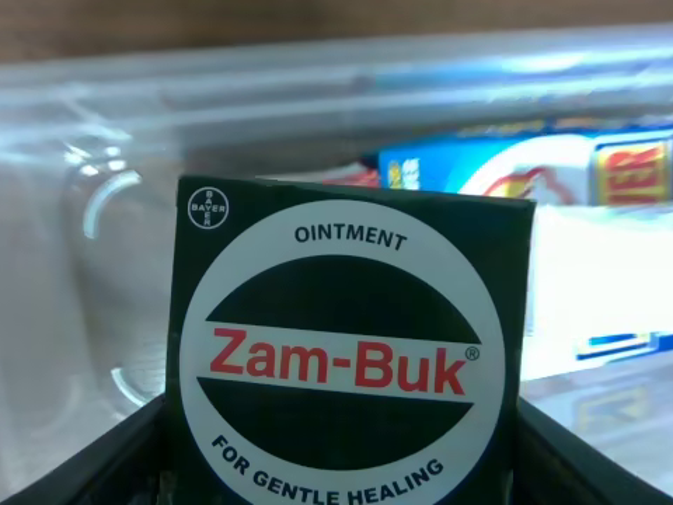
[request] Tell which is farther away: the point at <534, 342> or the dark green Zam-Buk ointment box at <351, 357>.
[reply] The point at <534, 342>.
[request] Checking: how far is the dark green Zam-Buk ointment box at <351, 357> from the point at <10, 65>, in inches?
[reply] 6.9 in.
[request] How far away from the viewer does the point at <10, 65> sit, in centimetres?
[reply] 16.5 cm.
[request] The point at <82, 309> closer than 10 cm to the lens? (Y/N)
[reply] N.
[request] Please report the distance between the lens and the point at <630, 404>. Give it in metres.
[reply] 0.252 m.
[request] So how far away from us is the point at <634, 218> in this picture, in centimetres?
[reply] 16.9 cm.
